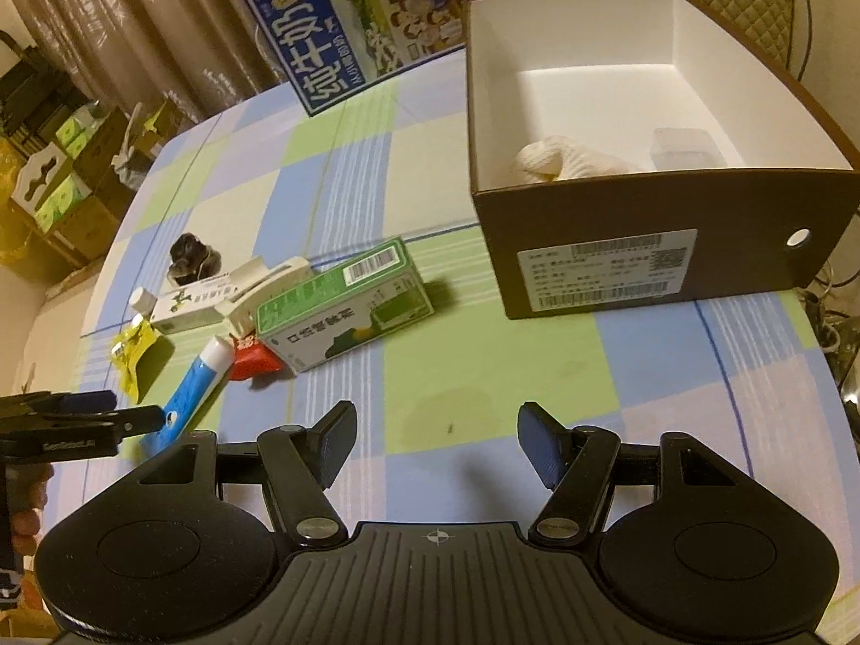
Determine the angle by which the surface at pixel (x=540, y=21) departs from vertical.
1°.
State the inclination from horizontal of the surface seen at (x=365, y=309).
88°.
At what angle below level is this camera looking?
57°.
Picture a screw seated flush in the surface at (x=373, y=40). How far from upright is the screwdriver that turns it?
89°.
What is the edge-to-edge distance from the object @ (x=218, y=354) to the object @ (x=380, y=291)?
6.2 cm.
